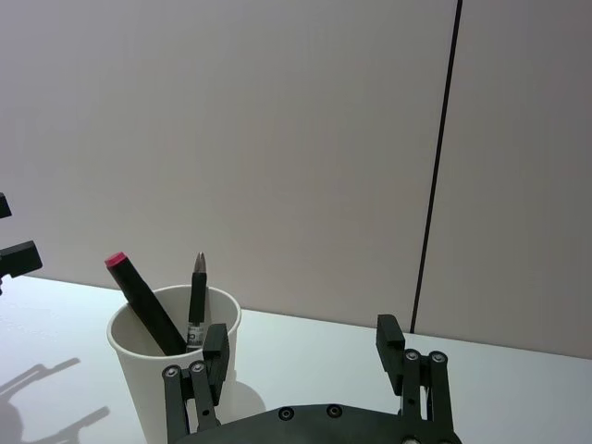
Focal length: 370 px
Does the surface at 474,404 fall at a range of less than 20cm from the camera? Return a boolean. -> false
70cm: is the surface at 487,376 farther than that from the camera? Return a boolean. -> false
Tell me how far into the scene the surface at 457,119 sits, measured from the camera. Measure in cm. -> 32.7cm from the camera.
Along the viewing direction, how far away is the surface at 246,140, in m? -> It's 0.386m away.
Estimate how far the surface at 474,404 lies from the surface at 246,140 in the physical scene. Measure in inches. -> Best guess: 13.4in.
